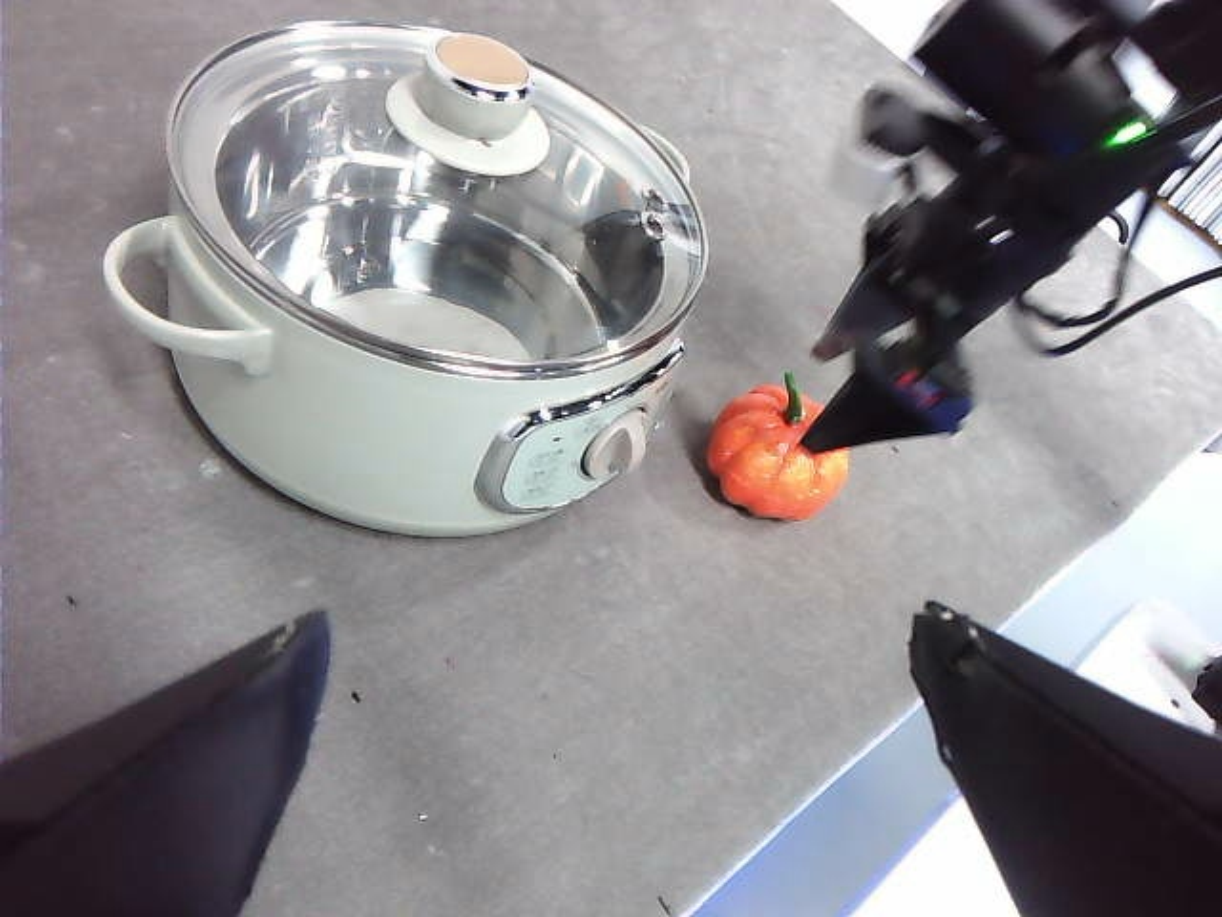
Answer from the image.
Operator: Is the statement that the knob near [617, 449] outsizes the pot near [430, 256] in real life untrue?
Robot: yes
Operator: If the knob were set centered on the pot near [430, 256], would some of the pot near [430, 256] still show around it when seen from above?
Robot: yes
